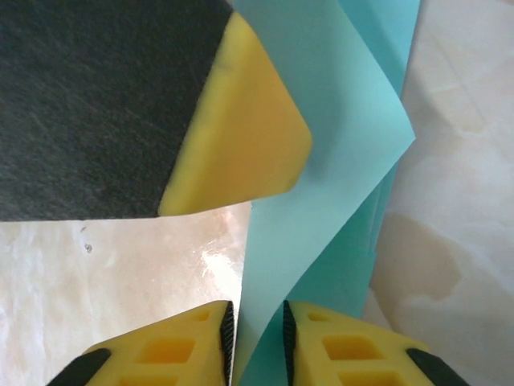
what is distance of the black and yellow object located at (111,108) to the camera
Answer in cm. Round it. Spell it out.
five centimetres
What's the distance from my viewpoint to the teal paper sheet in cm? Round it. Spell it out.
nine centimetres
